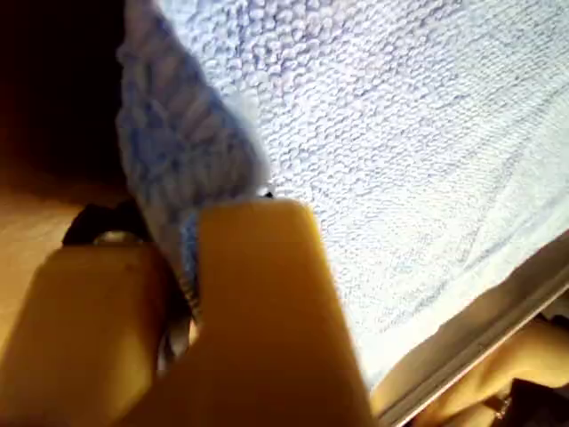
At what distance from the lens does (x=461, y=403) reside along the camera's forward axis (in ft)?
2.575

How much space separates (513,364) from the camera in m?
0.745
